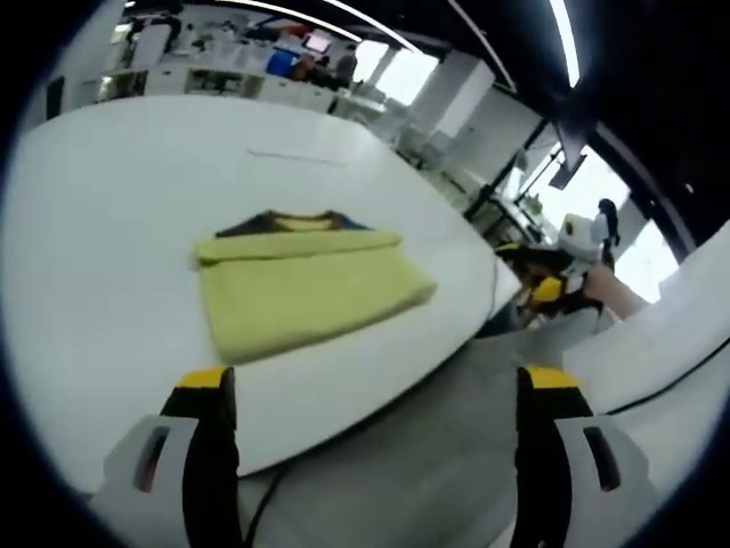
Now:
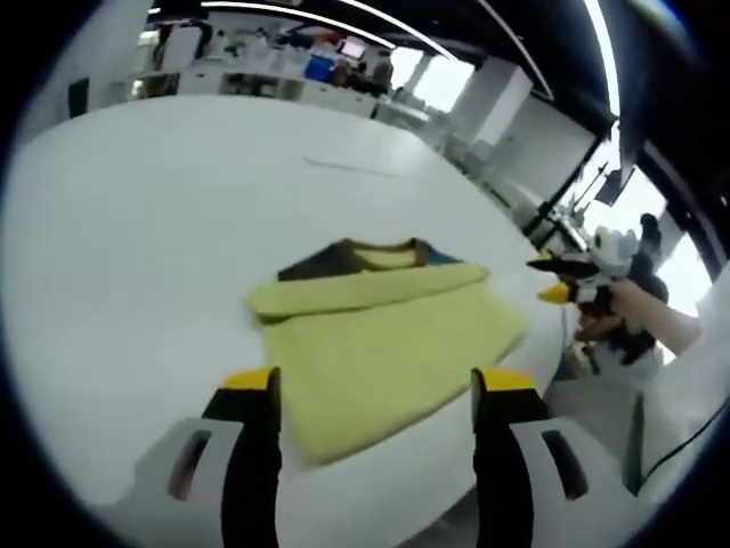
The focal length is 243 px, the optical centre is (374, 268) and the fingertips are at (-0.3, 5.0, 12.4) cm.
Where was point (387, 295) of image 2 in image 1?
[300, 249]
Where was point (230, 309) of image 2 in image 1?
[177, 259]
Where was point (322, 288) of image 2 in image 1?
[246, 242]
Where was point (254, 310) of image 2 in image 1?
[195, 256]
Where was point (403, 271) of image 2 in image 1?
[316, 232]
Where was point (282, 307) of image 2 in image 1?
[215, 254]
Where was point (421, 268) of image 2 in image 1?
[333, 232]
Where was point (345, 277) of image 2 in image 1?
[265, 236]
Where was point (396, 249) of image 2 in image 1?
[314, 218]
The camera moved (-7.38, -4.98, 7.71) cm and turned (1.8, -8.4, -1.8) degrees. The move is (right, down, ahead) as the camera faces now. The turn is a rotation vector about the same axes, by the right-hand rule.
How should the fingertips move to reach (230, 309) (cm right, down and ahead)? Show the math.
In image 1: (177, 259)
Lens distortion: too large to triangulate
Depth ≈ 19.2 cm
Right of the camera ≈ -13.1 cm
Down from the camera ≈ 3.8 cm
Offset = (right, down, depth) - fingertips = (-13.1, 3.8, 19.2) - (-0.3, 5.0, 12.4) = (-12.8, -1.2, 6.8) cm
Would the fingertips close on that exact spot? no
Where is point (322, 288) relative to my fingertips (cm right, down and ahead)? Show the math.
In image 1: (246, 242)
Lens distortion: too large to triangulate
Depth ≈ 24.2 cm
Right of the camera = (x - centre x) × depth / focal length = (322 - 374) × 24.2 / 243 = -5.2 cm
Down from the camera = (y - centre y) × depth / focal length = (288 - 268) × 24.2 / 243 = 2.0 cm
Offset = (right, down, depth) - fingertips = (-5.2, 2.0, 24.2) - (-0.3, 5.0, 12.4) = (-4.9, -3.0, 11.8) cm
Would the fingertips close on that exact spot? no
